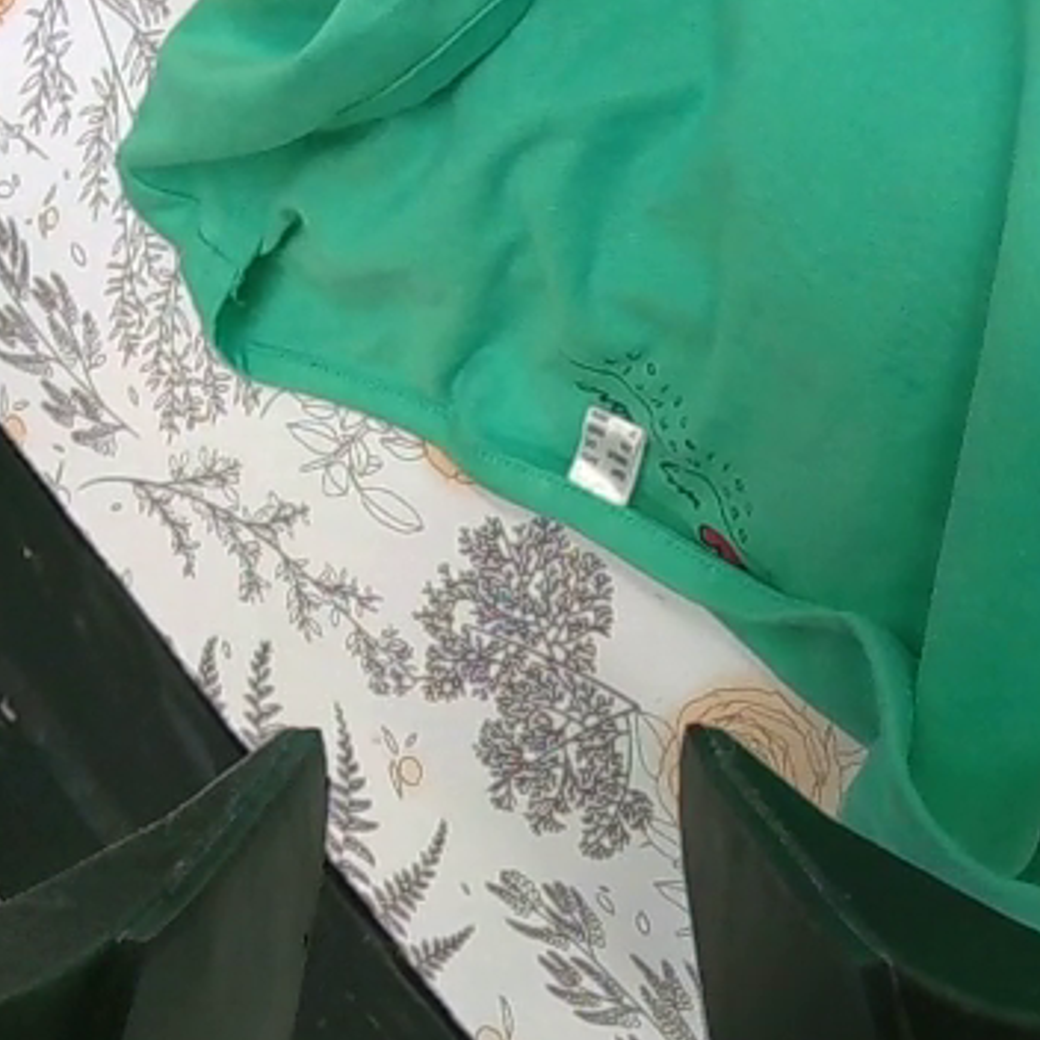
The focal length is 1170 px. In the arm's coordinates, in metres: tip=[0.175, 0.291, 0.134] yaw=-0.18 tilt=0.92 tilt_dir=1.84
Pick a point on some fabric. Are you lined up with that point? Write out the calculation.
Fabric: pixel (994, 226)
Where the gripper would land, going straight down: (751, 663)
Error right in the picture ≈ 0.051 m
Error up in the picture ≈ 0.071 m
Picture right, in the arm's axes = (cos(yaw), sin(yaw)) = (cos(-0.18), sin(-0.18)) = (0.984, -0.179)
Picture up, in the arm's axes = (-sin(yaw), cos(yaw)) = (0.179, 0.984)
Move = error right · picture right + error up · picture up = 0.051 · (0.984, -0.179) + 0.071 · (0.179, 0.984) = (0.063, 0.061) m
Target = tip + move = (0.175, 0.291) + (0.063, 0.061) = (0.238, 0.352) m
Length of the move = √(0.063² + 0.061²) = 0.088 m
Lined up (within 0.02 m)? 0.088 ≥ 0.02, so no
